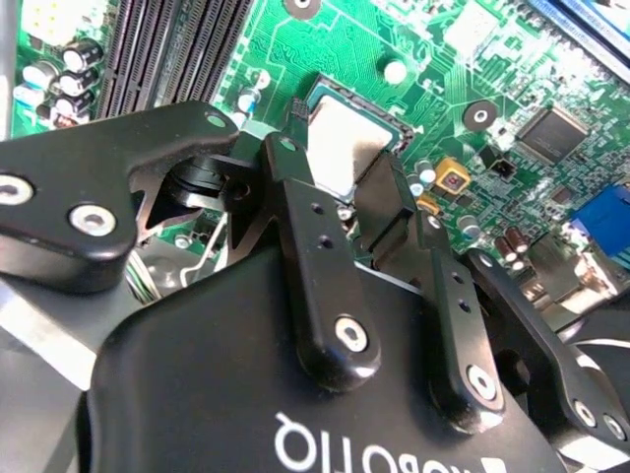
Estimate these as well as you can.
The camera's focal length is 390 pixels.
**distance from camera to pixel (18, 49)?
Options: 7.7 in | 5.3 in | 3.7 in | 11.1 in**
5.3 in

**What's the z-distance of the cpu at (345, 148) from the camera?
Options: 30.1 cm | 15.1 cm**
15.1 cm

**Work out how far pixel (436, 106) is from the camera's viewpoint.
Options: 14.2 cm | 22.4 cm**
14.2 cm

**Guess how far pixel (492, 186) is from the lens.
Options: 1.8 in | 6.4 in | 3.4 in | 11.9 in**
6.4 in

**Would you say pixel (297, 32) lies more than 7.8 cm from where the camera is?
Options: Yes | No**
Yes

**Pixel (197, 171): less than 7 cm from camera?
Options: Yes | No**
No

